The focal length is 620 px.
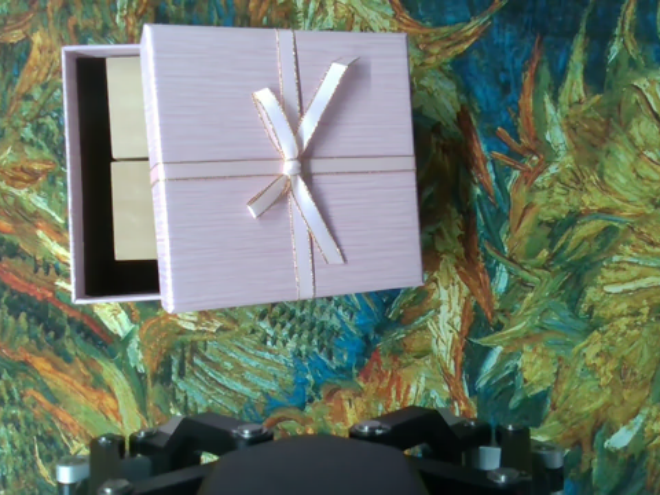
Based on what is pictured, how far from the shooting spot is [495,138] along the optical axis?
0.427 metres

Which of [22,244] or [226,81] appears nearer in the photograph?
[226,81]

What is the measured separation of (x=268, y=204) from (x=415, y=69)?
16.1cm

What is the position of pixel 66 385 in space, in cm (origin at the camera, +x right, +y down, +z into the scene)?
(-17.6, 9.3, 41.7)

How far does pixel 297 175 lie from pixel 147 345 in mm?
168

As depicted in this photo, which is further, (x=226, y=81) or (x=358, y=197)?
(x=358, y=197)

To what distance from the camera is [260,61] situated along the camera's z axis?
1.105ft

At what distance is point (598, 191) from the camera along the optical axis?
429 mm

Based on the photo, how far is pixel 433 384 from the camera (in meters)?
0.425

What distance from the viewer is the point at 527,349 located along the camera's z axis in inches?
16.81

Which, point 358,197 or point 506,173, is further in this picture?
point 506,173

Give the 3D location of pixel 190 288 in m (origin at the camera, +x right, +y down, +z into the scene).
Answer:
(-0.073, 0.021, 0.324)

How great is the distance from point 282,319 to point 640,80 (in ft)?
0.965

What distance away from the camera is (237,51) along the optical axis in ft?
1.090

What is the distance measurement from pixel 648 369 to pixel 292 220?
27.2 centimetres

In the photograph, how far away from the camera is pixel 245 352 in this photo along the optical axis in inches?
16.56

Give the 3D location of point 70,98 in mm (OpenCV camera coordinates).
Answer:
(-149, -86, 356)

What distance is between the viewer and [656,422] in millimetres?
430

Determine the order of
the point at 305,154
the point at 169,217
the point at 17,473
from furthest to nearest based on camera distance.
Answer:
the point at 17,473, the point at 305,154, the point at 169,217

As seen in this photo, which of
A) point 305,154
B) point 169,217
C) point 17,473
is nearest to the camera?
point 169,217

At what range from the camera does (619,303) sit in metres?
0.429

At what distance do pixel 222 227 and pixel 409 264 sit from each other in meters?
0.112

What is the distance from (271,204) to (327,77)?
0.255 ft
